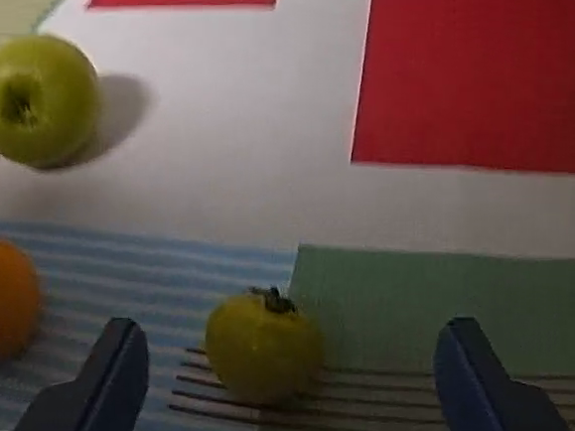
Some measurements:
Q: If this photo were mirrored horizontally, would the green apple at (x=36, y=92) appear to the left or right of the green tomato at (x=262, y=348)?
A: right
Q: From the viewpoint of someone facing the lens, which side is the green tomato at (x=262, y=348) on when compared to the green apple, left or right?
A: left
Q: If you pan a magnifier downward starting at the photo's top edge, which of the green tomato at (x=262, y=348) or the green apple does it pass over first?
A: the green apple
